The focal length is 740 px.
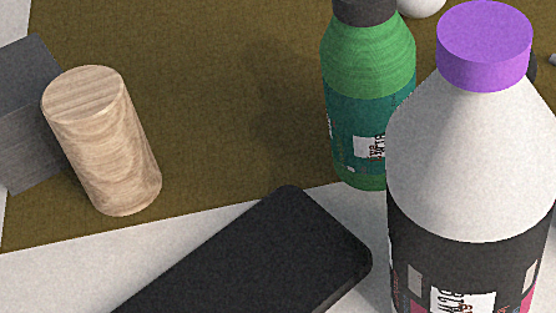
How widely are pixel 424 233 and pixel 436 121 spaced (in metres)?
0.047

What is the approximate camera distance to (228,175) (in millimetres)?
430

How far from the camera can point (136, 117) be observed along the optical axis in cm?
39.2

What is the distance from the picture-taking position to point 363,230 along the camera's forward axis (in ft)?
1.293

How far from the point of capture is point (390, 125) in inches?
10.69

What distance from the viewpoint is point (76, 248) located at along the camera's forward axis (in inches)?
16.27

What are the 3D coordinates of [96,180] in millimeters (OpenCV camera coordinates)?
(-94, 12, 396)

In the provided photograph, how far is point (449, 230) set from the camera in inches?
10.14

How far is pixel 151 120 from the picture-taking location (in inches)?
18.38

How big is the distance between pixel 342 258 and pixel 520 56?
0.181 m

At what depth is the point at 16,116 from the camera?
40.8 centimetres

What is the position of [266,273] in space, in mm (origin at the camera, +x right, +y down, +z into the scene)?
(-5, 59, 376)

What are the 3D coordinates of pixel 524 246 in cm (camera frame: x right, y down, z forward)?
(9.1, 3.3, 26.7)

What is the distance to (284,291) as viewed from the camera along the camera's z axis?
36.8cm
